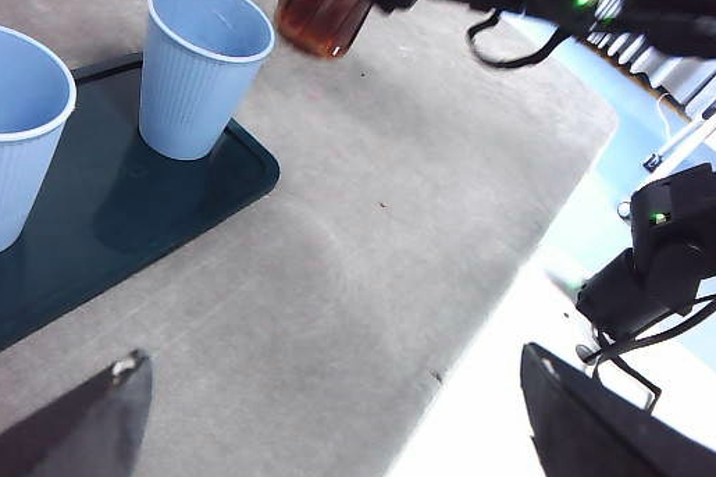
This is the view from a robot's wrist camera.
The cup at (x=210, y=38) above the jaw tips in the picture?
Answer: yes
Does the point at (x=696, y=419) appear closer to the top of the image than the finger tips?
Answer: no
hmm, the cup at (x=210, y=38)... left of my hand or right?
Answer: left
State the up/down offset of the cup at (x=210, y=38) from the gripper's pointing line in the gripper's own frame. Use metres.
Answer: up by 0.030
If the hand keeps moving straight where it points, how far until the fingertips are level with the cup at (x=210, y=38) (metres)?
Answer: 0.370
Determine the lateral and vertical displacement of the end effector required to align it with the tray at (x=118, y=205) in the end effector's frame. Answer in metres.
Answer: left by 0.146, down by 0.071
